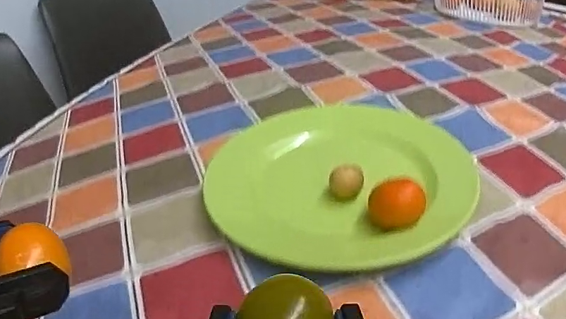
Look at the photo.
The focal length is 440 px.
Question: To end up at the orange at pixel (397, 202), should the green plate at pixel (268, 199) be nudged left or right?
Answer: right

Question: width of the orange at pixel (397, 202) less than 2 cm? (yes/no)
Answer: No.

